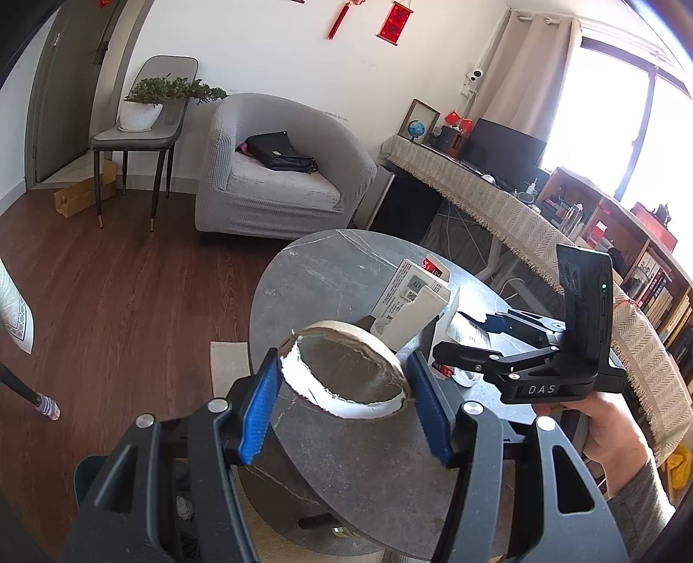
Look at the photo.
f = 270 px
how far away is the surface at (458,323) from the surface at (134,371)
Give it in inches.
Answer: 30.4 inches.
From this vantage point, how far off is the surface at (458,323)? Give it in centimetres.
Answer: 22.3 centimetres.
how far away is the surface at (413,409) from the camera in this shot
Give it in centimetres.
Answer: 19.4 centimetres.
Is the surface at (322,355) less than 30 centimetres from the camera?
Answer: Yep.
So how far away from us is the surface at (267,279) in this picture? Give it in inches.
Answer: 9.8 inches.
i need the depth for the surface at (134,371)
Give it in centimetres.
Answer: 53.4 centimetres.
